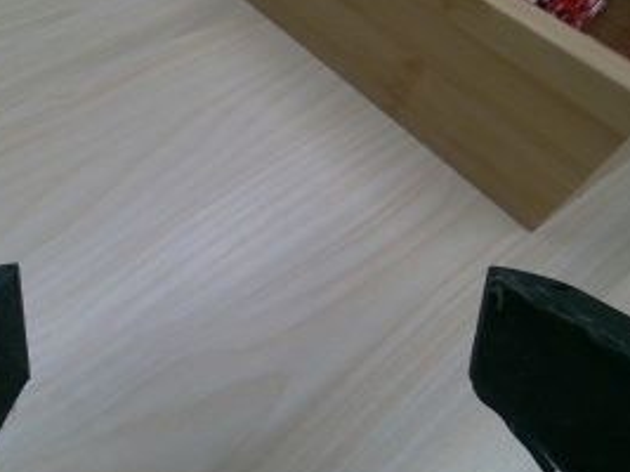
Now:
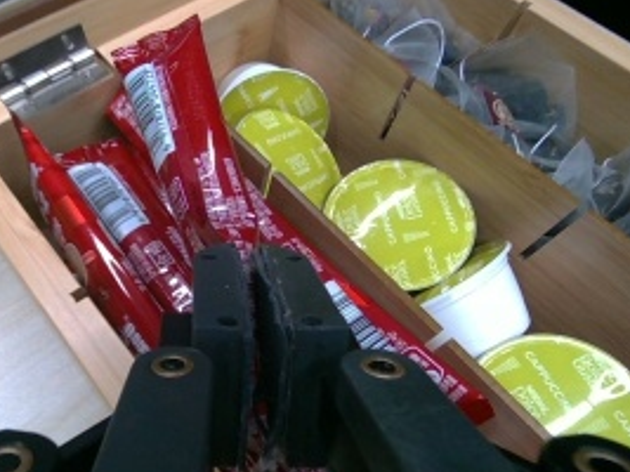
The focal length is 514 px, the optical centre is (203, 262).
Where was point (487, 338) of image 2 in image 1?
out of view
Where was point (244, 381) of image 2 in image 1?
on the gripper
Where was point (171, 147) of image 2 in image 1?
out of view
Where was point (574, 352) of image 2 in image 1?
out of view
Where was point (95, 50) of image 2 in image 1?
out of view
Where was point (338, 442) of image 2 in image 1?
on the gripper
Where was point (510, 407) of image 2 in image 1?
out of view
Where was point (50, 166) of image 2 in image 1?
out of view
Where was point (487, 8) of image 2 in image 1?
out of view
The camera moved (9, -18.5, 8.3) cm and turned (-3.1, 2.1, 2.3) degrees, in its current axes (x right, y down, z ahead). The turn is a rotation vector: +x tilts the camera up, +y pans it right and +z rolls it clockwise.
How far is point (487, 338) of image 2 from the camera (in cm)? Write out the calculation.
Match in image 1: out of view, so can't triangulate
Estimated depth ≈ 16.5 cm
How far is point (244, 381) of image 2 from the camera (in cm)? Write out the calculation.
Match in image 1: it moves with the camera, so can't triangulate
Estimated depth ≈ 8.0 cm
